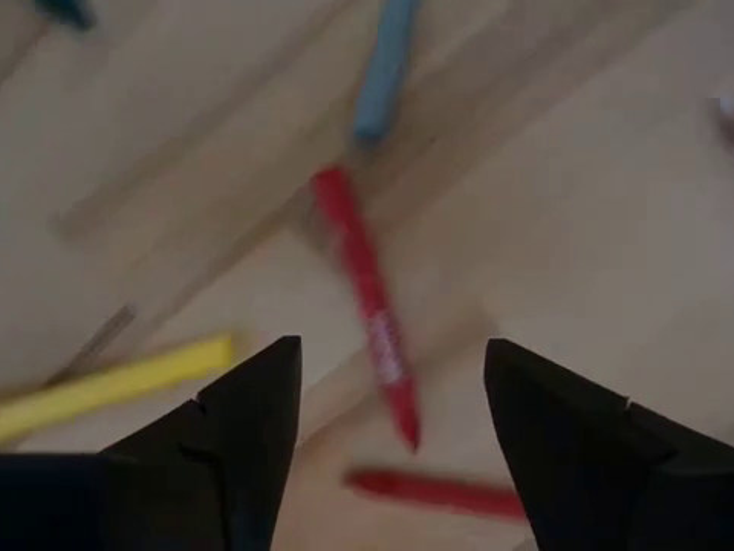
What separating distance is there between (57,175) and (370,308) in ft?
0.289

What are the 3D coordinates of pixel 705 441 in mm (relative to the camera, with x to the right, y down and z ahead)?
(43, 21, 64)

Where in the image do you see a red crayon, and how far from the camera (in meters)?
(367, 299), 0.133 meters

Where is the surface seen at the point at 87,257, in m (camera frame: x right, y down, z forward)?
(-0.076, -0.005, 0.132)

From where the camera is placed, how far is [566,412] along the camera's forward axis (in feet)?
0.244

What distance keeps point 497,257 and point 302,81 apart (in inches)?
2.64

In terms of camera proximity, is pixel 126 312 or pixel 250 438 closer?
pixel 250 438

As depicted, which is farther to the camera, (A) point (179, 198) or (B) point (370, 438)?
(B) point (370, 438)

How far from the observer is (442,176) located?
0.126 m

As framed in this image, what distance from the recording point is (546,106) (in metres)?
0.121

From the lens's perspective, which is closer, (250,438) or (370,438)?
(250,438)

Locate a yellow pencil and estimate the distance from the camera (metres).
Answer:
(55,400), 0.138 metres

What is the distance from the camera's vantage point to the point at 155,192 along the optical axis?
0.127 meters

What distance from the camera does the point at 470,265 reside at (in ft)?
0.440

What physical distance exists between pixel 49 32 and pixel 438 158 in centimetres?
9.7

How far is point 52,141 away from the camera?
0.122 metres

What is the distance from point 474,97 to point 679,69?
49 millimetres

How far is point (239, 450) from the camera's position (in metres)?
0.065

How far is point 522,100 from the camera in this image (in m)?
0.120
